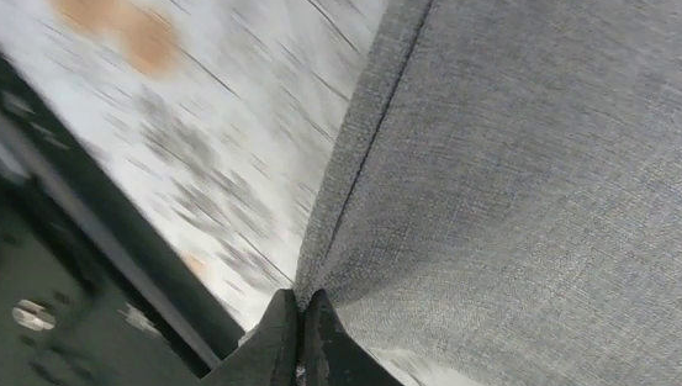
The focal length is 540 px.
distant one of pixel (633, 381), pixel (439, 20): Pixel (633, 381)
distant one of pixel (174, 232), pixel (524, 308): Pixel (174, 232)
distant one of pixel (553, 138), pixel (136, 321): Pixel (136, 321)
est. distance pixel (174, 232) to pixel (524, 308): 16 cm
spatial distance pixel (136, 321) to pixel (553, 138): 21 cm
pixel (385, 184) distance from lens: 18 cm
